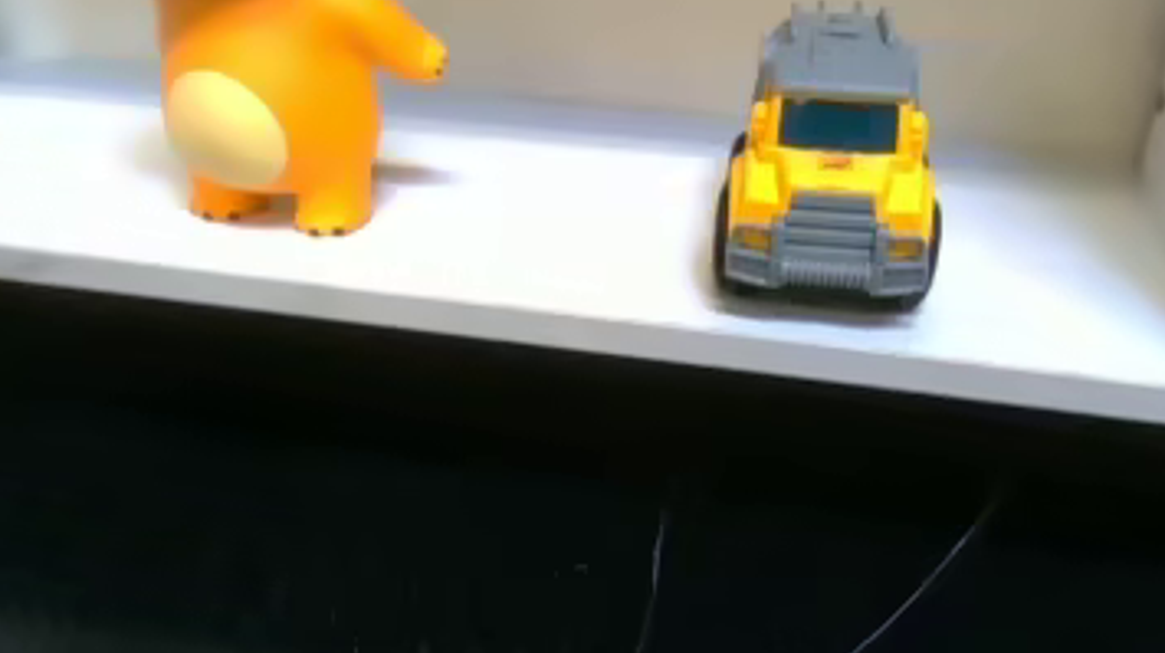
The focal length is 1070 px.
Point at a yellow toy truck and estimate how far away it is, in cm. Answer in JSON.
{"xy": [831, 221], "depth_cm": 28.4}
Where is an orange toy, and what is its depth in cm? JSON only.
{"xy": [277, 27], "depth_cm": 30.8}
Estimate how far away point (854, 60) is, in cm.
29.5
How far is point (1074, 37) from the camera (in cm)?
42.6
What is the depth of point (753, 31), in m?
0.446
